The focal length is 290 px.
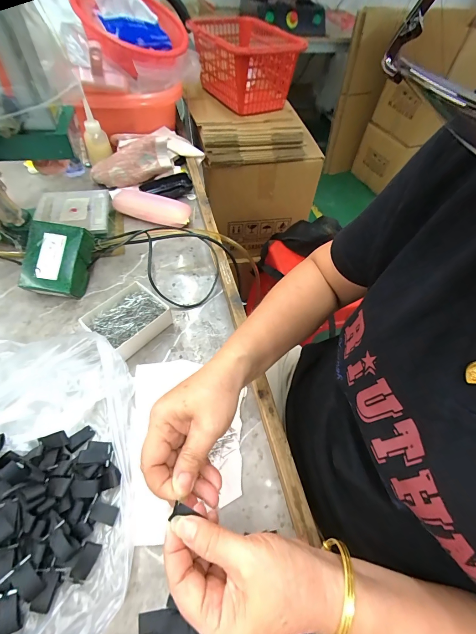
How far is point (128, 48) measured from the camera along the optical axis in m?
0.525

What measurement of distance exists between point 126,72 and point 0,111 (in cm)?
34.0

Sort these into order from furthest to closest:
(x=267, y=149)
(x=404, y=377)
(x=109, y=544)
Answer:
1. (x=267, y=149)
2. (x=109, y=544)
3. (x=404, y=377)

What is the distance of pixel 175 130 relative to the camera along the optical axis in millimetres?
719

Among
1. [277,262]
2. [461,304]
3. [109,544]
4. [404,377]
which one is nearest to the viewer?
[461,304]

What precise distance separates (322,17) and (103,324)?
73.85 inches

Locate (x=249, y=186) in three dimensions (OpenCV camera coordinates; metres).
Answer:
(0.030, -0.338, 0.763)

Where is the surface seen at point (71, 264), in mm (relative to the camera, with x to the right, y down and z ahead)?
(-247, -77, 437)

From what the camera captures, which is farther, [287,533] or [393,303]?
[287,533]

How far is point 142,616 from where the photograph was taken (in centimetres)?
27.4

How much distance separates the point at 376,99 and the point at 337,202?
0.604 m

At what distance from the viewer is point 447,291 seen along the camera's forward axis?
210 mm

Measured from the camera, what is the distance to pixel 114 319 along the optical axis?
0.405 meters

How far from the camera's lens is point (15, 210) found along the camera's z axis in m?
0.443

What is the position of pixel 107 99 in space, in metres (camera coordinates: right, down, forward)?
(-0.257, -0.428, 0.579)

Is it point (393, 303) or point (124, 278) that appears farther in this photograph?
point (124, 278)

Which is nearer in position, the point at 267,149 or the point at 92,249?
the point at 92,249

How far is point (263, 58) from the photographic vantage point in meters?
0.608

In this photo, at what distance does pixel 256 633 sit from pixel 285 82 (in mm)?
931

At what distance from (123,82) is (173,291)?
0.434 meters

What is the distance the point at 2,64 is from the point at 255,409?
1.604 feet

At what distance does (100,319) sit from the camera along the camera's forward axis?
39.9cm

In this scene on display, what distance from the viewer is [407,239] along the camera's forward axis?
9.58 inches
